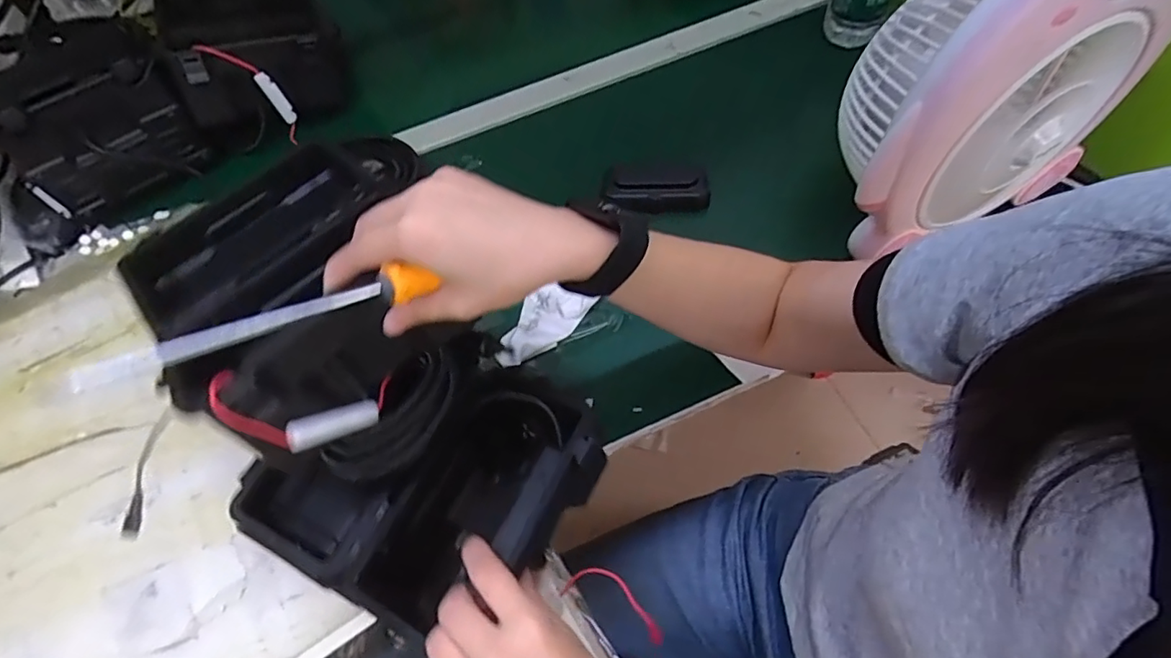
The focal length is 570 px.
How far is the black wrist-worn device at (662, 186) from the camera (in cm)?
57.8
